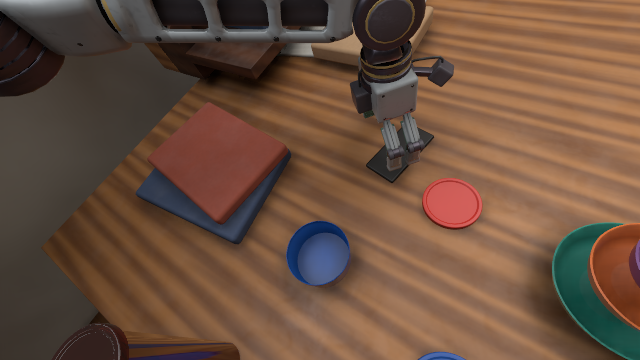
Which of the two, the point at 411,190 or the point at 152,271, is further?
the point at 152,271

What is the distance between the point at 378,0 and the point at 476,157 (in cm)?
31.7

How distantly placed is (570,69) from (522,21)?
161 millimetres

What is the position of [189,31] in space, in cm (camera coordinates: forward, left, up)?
(29.0, 13.2, 15.1)

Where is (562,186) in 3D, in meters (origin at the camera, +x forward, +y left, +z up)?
(0.418, -0.355, -0.010)

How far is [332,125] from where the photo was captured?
0.580 metres

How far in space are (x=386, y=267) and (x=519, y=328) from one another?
0.170m

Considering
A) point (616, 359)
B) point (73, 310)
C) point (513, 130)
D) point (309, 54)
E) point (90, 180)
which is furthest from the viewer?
point (73, 310)

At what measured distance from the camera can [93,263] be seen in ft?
1.796

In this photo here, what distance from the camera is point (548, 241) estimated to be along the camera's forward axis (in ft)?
1.270

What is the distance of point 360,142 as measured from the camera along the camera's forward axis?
0.542 meters

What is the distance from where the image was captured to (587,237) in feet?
1.170

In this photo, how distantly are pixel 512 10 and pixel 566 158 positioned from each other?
15.25 inches

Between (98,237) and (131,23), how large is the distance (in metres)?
0.483

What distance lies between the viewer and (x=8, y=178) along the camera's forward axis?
931 mm

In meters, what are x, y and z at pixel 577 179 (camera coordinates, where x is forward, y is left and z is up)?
(0.418, -0.377, 0.001)

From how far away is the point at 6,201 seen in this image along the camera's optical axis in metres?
0.947

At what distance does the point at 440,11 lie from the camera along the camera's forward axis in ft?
2.225

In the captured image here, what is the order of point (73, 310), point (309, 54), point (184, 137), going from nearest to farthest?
point (184, 137) < point (309, 54) < point (73, 310)

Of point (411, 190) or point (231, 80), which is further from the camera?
point (231, 80)

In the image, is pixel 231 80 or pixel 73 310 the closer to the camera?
pixel 231 80

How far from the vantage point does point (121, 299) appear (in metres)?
0.495

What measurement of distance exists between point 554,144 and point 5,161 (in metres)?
1.449
